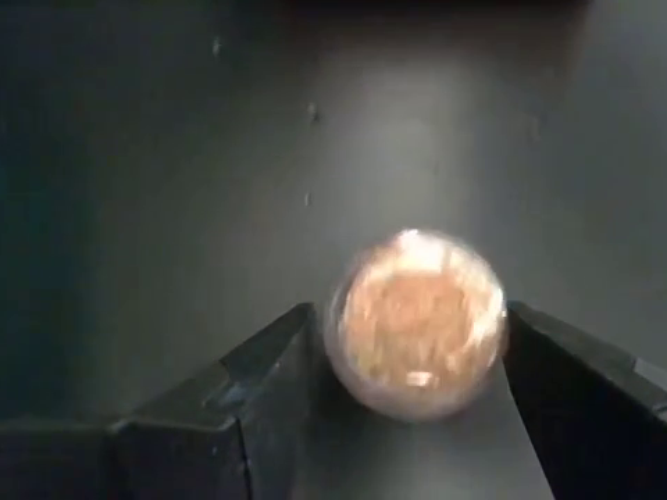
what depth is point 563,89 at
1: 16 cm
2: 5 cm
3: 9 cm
1
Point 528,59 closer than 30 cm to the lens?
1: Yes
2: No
1
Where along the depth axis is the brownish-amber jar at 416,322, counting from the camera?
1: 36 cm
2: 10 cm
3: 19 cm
2
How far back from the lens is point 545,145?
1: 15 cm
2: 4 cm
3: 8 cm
1
